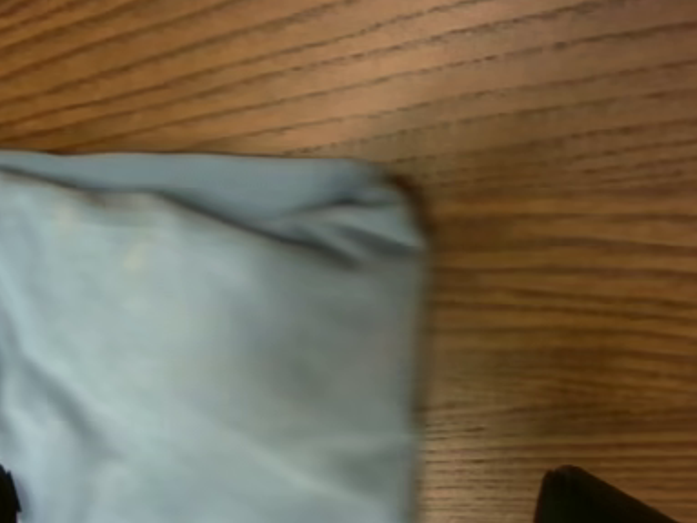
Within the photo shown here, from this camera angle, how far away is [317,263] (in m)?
0.21

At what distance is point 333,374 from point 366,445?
0.103 feet

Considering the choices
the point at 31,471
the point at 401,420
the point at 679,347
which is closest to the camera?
the point at 679,347

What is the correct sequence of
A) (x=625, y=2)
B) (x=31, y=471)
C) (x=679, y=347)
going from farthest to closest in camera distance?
(x=31, y=471)
(x=679, y=347)
(x=625, y=2)

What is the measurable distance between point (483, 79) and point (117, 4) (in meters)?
0.13

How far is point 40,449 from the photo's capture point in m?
0.25

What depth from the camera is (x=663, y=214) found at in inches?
7.68

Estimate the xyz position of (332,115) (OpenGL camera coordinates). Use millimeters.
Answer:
(-6, 49, -201)

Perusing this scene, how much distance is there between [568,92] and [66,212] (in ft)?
0.60

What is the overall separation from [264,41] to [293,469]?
0.534ft

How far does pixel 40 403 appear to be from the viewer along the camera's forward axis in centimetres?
24.4

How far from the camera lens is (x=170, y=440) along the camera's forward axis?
0.788ft

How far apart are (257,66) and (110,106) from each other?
2.30 inches

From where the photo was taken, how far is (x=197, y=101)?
0.21 meters

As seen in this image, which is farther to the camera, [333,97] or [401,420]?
[401,420]

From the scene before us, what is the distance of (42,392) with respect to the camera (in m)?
0.24

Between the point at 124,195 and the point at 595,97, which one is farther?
the point at 124,195

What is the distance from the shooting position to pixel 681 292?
0.20m

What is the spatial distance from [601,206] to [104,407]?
20.5cm

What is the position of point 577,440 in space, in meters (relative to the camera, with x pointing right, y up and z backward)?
(0.080, -0.063, -0.216)

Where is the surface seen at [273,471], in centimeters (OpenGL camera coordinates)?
(-3.1, -8.6, -23.8)

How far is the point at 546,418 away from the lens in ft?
0.71

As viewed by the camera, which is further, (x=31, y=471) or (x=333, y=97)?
(x=31, y=471)
